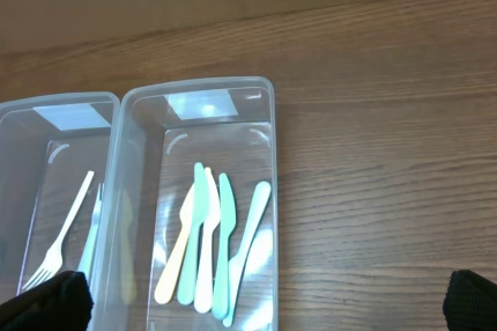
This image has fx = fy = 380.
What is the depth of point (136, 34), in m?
0.619
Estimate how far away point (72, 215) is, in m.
0.513
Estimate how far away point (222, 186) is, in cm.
48.3
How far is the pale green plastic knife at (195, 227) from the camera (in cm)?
46.3
